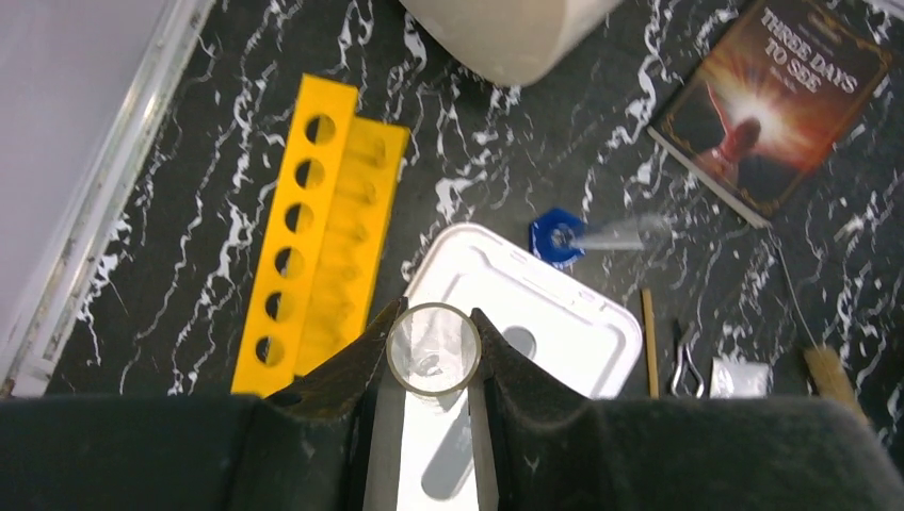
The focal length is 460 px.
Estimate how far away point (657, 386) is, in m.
0.435
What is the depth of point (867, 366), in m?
0.458
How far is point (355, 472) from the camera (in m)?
0.066
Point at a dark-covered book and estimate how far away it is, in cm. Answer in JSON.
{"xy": [767, 103], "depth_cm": 43.5}
